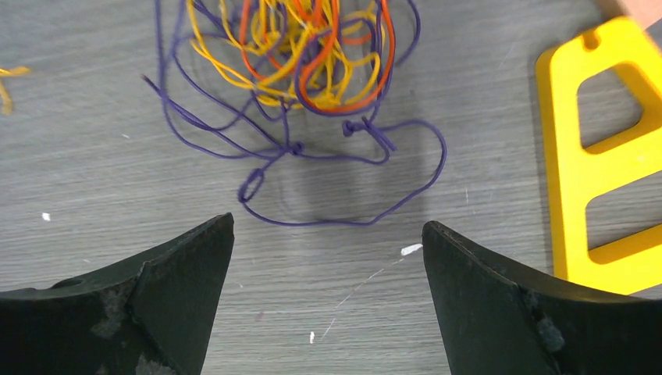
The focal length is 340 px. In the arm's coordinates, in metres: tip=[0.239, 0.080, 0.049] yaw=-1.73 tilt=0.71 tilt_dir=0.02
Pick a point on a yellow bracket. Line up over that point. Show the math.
Yellow bracket: pixel (619, 269)
Spot straight below the gripper: (338, 205)
Offset right in the image ~ 0.139 m
Offset up in the image ~ -0.022 m
Image right, in the arm's axes = (cos(yaw), sin(yaw)) = (cos(-1.73), sin(-1.73)) = (-0.159, -0.987)
Image up, in the arm's axes = (-sin(yaw), cos(yaw)) = (0.987, -0.159)
Move = offset right * image right + offset up * image up = 0.139 * (-0.159, -0.987) + (-0.022) * (0.987, -0.159) = (-0.044, -0.134) m
Target = tip + move = (0.239, 0.080) + (-0.044, -0.134) = (0.195, -0.054) m
Distance to move = sqrt((-0.044)**2 + (-0.134)**2) = 0.141 m
Already lined up (within 0.02 m)? 0.141 >= 0.02, so no
